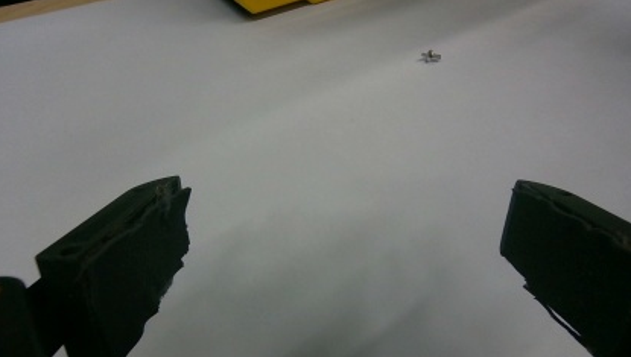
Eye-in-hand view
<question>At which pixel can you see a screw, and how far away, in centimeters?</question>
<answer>(x=431, y=56), 27.7 cm</answer>
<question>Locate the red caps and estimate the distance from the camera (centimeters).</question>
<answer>I can't find the red caps in this picture.</answer>
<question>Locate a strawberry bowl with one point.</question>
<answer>There isn't a strawberry bowl in this view.</answer>
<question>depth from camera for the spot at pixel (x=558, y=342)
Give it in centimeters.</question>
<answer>The estimated depth of the spot at pixel (x=558, y=342) from the camera is 14.3 cm.</answer>
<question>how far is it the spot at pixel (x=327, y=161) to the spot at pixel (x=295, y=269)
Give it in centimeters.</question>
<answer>Between the spot at pixel (x=327, y=161) and the spot at pixel (x=295, y=269), the distance is 7.2 cm.</answer>
